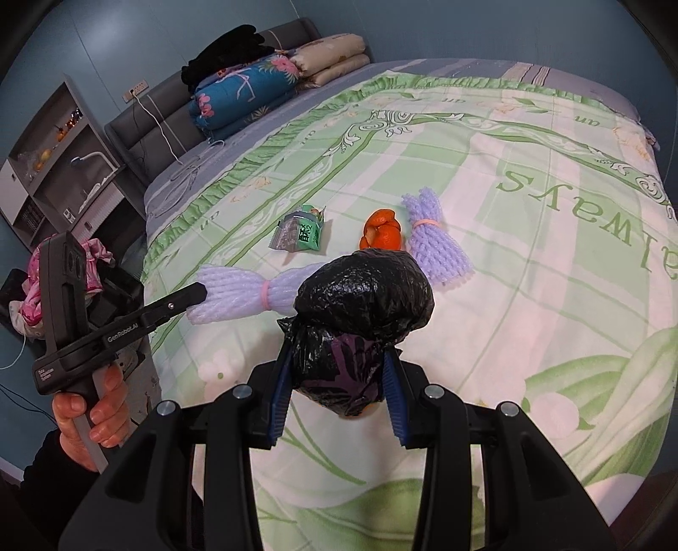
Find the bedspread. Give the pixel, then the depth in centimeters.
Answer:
(529, 296), 20.5 centimeters

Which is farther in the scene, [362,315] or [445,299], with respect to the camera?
[445,299]

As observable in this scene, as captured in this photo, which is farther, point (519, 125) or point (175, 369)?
point (519, 125)

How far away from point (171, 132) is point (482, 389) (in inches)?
78.33

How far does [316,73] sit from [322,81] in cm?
7.4

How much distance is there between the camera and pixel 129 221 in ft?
4.03

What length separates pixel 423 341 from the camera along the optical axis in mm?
224

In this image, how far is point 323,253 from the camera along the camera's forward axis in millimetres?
346

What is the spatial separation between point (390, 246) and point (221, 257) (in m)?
0.31

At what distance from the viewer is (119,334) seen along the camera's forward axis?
0.12 metres

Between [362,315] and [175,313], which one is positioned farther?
[175,313]

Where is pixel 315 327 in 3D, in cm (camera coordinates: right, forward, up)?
(-1.0, 10.6, -2.2)

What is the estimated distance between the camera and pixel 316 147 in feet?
1.96

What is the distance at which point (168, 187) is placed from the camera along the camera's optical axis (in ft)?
3.47

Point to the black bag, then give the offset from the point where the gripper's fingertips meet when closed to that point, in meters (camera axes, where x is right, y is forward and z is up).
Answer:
(364, 296), offset (0.009, -0.029, 0.028)

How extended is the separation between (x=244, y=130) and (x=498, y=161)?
4.050ft

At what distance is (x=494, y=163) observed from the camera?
0.32 meters

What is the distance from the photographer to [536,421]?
0.451ft

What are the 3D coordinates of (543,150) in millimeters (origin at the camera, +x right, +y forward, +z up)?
(343, 295, 209)
